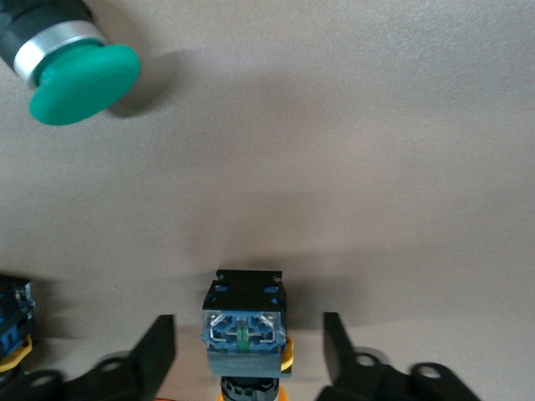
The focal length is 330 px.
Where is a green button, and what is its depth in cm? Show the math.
Location: (84, 77)
Edge pixels: (29, 105), (135, 53)
Size in the image = √((135 − 29)² + (105 − 53)²) = 118 px
Physical size ≈ 3.6 cm
Distance from the camera = focal length × physical size / size in the image = 330 × 3.6 / 118 = 10.1 cm
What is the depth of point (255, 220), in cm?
14.5
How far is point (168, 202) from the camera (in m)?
0.144
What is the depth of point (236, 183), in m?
0.139
